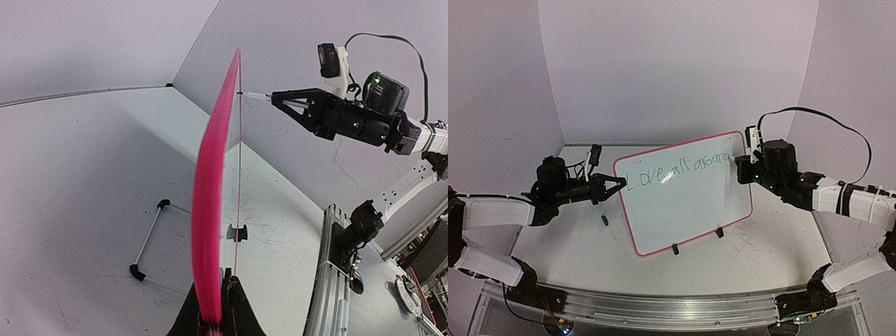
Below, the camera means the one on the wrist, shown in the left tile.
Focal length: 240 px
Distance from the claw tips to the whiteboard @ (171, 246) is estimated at 277 millimetres.
